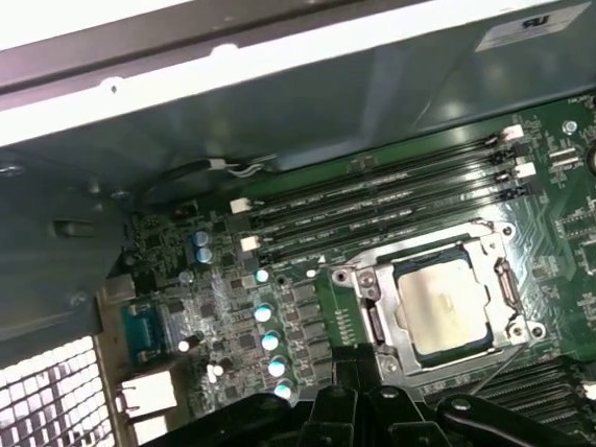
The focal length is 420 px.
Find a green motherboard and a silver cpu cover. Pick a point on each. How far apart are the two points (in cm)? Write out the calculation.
Green motherboard: at (238, 269), depth ≈ 22.5 cm
Silver cpu cover: at (437, 293), depth ≈ 21.5 cm
Gap across the image ≈ 10.6 cm
Depth gap = 22.5 − 21.5 = 1.0 cm
Total distance = √(gap across the image² + depth gap²) = √(10.6² + 1.0²) = 10.6 cm
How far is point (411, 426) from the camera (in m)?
0.091
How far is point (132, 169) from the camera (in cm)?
15.7
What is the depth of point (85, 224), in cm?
15.4
